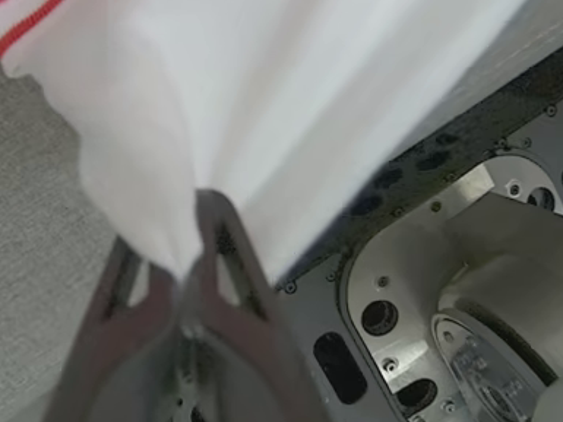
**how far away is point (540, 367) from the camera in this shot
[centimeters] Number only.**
40.4

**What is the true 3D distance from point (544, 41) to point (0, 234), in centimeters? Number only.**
20.2

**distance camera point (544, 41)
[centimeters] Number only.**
26.9

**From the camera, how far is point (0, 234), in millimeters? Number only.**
201

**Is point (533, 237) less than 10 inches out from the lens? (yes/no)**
no

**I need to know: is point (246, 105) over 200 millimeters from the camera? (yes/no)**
no

